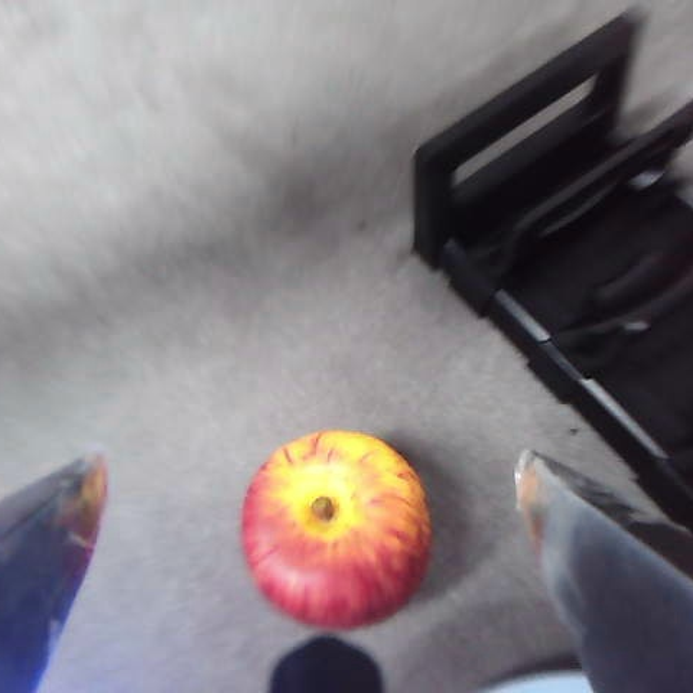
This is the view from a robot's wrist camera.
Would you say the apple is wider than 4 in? no
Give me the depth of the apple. Depth: 8.7 in.
